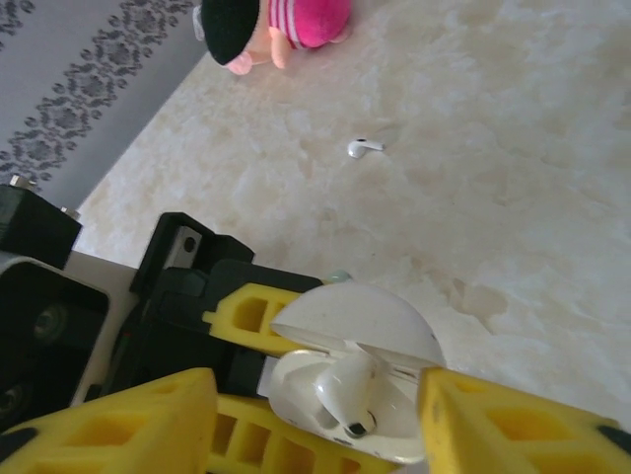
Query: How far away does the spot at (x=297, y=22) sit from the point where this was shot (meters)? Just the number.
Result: 0.411
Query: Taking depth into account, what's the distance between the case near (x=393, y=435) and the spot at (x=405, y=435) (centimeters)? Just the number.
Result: 0.3
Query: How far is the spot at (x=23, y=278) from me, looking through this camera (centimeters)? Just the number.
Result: 8.0
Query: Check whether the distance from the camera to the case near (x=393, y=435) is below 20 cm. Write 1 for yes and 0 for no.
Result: 1
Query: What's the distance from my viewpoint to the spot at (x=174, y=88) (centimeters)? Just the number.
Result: 62.0
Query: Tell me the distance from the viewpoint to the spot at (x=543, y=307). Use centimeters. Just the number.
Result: 25.0
